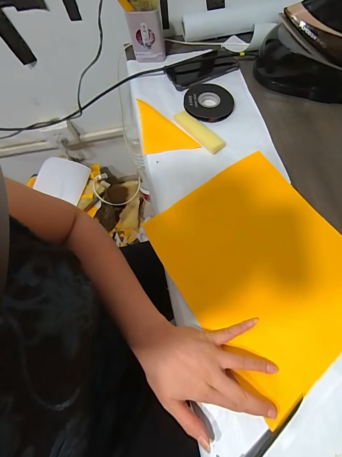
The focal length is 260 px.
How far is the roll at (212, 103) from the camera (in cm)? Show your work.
Edge pixels: (183, 103), (234, 103)
Physical size ~ 11.1 cm
Size in pixels = 234 - 183 = 51 px
Distance = focal length * physical size / size in pixels = 260 * 11.1 / 51 = 56.6 cm
